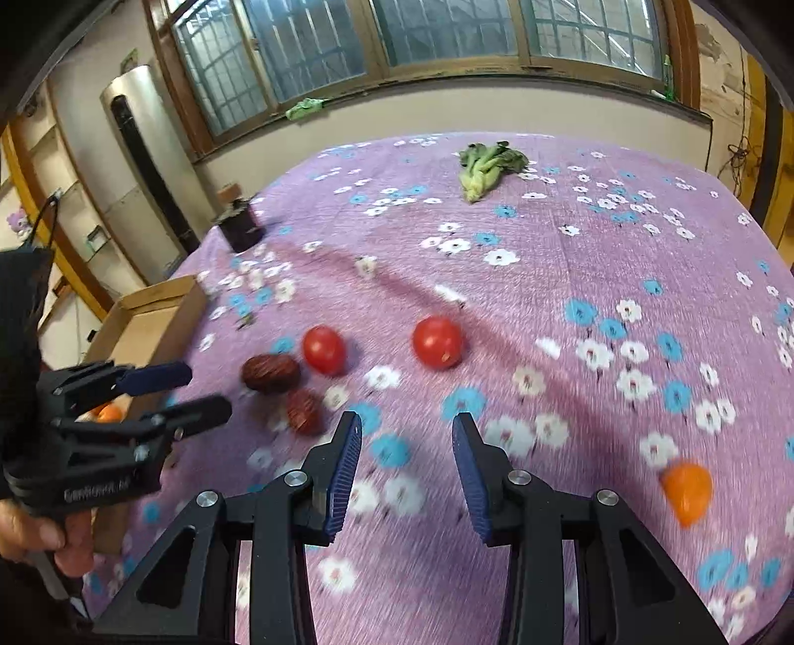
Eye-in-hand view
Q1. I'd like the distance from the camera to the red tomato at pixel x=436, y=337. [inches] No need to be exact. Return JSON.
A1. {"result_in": 7}

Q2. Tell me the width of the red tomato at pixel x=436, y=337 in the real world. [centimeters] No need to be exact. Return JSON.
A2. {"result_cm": 3}

